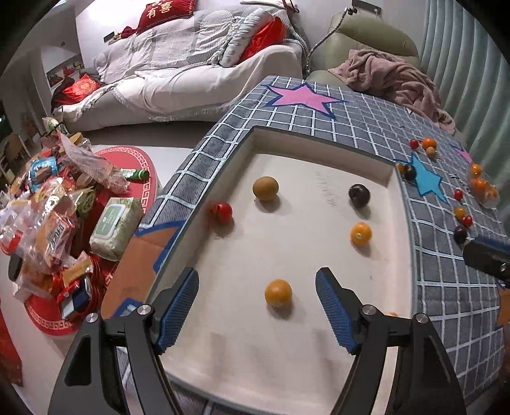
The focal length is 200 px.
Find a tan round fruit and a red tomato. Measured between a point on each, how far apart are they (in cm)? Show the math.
Tan round fruit: pixel (266, 188), depth ≈ 19.6 cm
Red tomato: pixel (220, 211), depth ≈ 18.2 cm
Offset across the image ≈ 5.0 cm
Depth offset = 19.6 − 18.2 = 1.4 cm
Total distance = √(offset across the image² + depth offset²) = √(5.0² + 1.4²) = 5.2 cm
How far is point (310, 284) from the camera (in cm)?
15.9
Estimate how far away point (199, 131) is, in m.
1.205
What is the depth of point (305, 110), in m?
0.356
